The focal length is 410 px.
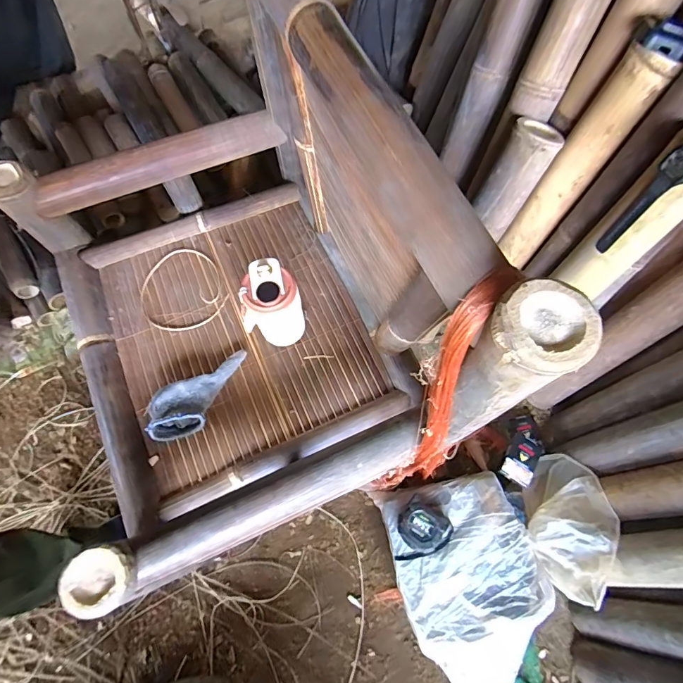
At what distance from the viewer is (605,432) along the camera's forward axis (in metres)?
0.780

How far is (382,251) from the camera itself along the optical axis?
521 mm

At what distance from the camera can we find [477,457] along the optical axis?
92.2 cm

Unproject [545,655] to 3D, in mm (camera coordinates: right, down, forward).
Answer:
(406, 625, 803)

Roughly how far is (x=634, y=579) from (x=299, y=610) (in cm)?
61.8

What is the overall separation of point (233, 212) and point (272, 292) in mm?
307

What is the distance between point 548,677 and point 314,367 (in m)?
0.773

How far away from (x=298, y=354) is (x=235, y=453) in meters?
0.185

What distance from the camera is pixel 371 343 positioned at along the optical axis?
2.279 feet

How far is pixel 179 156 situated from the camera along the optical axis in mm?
684

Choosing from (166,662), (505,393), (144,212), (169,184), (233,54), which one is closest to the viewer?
(505,393)

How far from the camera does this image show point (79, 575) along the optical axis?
1.455 feet

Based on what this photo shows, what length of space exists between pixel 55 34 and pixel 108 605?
159.2cm

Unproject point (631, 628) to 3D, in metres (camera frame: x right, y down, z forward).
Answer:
(0.496, 0.489, 0.683)

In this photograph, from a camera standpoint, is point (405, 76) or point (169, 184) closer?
point (169, 184)

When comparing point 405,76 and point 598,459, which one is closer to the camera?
point 598,459

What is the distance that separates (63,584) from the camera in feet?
1.434

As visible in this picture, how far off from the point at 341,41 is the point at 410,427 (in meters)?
0.429

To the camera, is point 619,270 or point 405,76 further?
point 405,76

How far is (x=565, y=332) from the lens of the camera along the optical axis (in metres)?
0.270

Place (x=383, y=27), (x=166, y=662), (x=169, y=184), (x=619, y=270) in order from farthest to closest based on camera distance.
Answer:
(x=383, y=27) → (x=166, y=662) → (x=169, y=184) → (x=619, y=270)

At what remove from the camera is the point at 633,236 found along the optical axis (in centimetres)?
56.5

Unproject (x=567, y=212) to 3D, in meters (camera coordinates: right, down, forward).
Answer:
(0.385, -0.219, 0.688)
